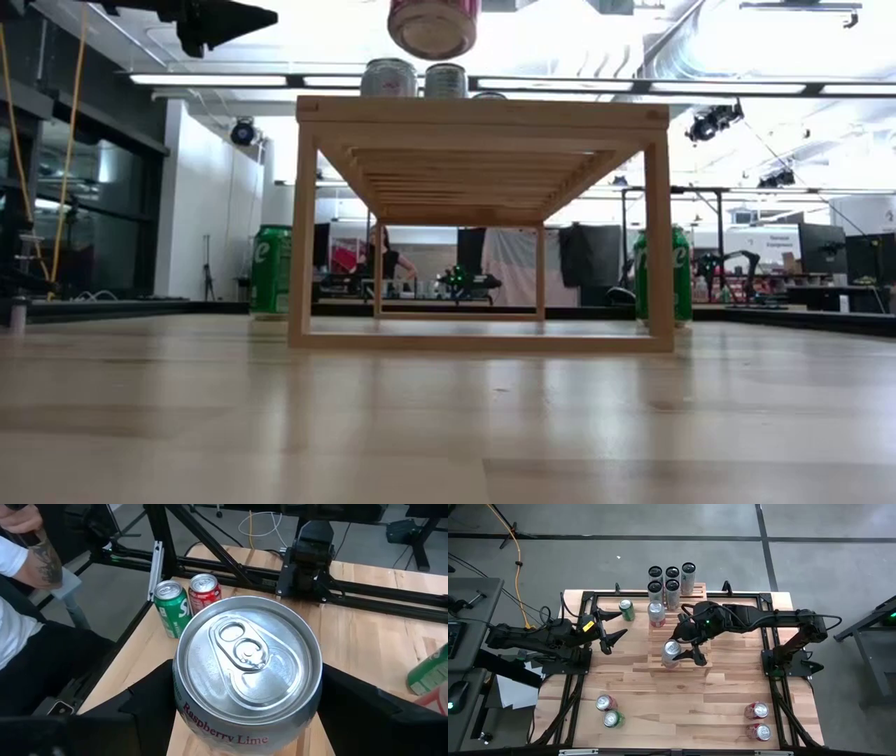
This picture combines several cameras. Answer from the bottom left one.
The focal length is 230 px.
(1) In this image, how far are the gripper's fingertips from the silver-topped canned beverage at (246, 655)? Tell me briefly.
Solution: Measured at the fingertips, my distance to the silver-topped canned beverage at (246, 655) is 2.7cm.
